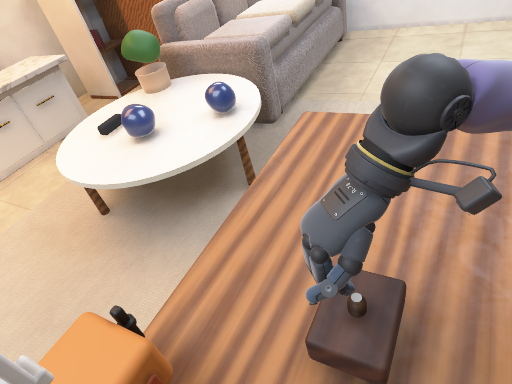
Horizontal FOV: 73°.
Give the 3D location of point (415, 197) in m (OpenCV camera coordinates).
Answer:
(0.310, 0.011, 0.673)

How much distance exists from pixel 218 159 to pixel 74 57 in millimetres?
2387

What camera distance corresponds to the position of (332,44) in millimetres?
3356

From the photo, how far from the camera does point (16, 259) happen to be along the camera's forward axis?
6.582ft

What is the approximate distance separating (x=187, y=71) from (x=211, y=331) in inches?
93.33

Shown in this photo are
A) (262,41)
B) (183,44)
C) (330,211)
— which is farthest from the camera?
(183,44)

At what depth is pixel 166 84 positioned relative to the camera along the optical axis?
7.954 feet

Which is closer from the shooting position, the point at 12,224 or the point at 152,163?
the point at 152,163

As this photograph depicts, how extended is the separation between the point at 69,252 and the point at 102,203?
335mm

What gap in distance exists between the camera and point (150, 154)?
176.2 cm

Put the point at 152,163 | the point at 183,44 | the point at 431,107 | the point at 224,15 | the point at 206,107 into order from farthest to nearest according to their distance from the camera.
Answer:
the point at 224,15, the point at 183,44, the point at 206,107, the point at 152,163, the point at 431,107

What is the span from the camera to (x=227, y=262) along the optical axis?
2.132 feet

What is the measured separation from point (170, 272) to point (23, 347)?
69.6 centimetres

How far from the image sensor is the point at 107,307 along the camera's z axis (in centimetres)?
159.8

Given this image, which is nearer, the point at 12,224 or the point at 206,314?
the point at 206,314

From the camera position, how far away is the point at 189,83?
7.935 ft

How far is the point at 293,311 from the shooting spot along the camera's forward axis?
0.545 metres

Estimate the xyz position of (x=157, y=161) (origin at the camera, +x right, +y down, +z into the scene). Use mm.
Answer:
(-481, -149, 1693)

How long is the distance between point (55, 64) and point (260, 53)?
1.945 meters

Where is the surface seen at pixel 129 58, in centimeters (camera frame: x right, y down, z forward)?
(-82.6, -87.1, 226.1)

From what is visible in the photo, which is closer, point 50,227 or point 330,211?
point 330,211

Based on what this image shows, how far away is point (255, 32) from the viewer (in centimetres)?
241.9

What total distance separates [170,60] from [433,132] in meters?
2.616
